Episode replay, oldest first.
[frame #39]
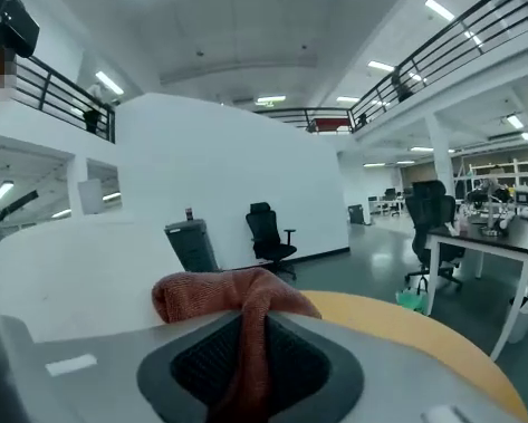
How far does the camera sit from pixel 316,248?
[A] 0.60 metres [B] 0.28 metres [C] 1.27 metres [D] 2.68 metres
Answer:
[D] 2.68 metres
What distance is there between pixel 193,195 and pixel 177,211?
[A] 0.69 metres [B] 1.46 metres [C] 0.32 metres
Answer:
[C] 0.32 metres
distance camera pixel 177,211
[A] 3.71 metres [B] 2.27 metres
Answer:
[B] 2.27 metres
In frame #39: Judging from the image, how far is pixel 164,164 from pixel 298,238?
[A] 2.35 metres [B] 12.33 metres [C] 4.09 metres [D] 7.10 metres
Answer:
[A] 2.35 metres
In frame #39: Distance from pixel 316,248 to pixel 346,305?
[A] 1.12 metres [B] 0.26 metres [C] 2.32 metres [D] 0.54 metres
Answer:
[C] 2.32 metres
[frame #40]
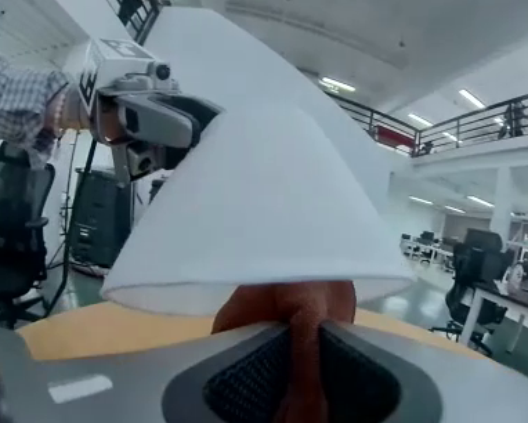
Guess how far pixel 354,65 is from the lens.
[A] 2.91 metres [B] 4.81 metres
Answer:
[B] 4.81 metres
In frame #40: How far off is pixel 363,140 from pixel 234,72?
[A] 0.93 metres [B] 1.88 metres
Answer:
[B] 1.88 metres
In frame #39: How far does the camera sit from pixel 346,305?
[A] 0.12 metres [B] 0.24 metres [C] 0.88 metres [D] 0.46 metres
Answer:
[D] 0.46 metres
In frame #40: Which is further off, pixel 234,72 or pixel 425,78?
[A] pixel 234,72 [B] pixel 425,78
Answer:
[B] pixel 425,78
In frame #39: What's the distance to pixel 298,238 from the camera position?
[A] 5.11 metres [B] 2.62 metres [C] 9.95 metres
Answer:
[B] 2.62 metres
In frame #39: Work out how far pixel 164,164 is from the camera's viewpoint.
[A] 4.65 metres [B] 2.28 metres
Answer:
[B] 2.28 metres
